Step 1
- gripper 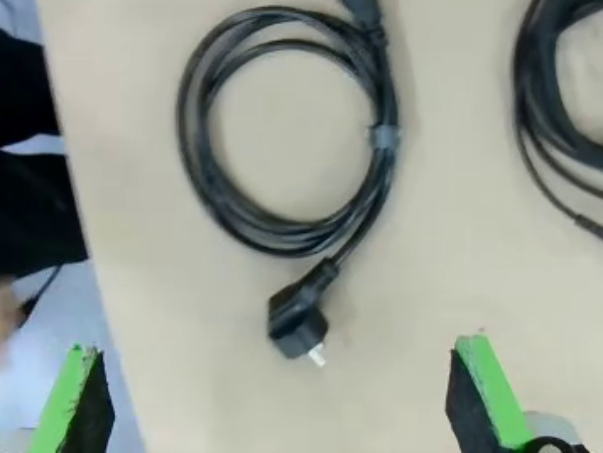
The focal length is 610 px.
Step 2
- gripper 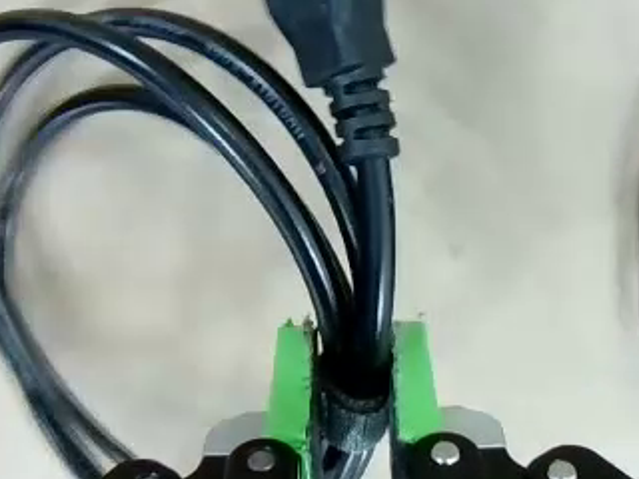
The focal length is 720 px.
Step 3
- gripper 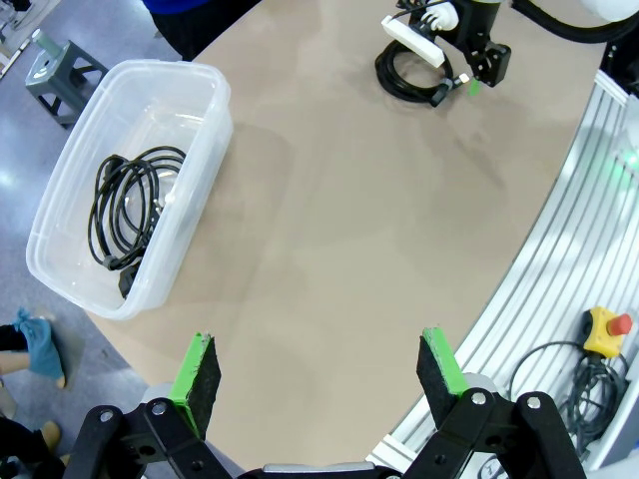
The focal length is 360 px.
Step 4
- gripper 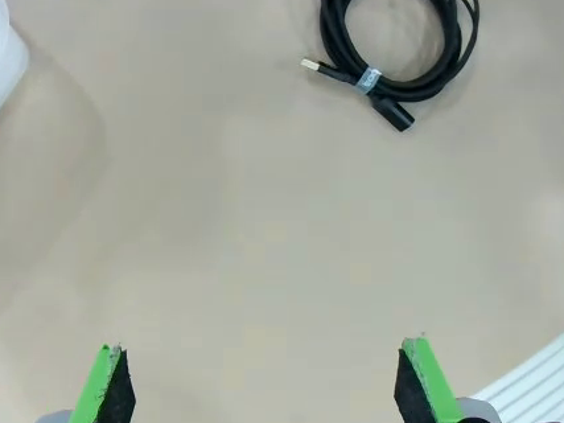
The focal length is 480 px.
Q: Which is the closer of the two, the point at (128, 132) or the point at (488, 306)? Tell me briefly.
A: The point at (128, 132), by the look of it.
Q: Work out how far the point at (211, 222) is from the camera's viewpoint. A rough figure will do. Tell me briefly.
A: Close to 36 cm.
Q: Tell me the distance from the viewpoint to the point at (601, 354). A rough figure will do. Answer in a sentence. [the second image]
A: It's 22 cm away.
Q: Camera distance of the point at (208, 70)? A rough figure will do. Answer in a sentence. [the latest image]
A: That's 35 cm.
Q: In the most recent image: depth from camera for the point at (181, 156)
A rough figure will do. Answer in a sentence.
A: The depth is 35 cm.
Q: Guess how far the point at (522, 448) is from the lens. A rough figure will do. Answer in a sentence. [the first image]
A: I'd estimate 10 cm.
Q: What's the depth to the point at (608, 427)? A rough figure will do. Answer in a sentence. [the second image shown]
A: I'd estimate 24 cm.
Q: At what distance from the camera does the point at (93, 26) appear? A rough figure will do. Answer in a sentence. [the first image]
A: It's roughly 41 cm from the lens.
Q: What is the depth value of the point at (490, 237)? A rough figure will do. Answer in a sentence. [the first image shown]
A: The depth is 36 cm.
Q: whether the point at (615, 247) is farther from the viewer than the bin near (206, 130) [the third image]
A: yes
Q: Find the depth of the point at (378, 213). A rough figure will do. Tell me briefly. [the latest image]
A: About 37 cm from the camera.
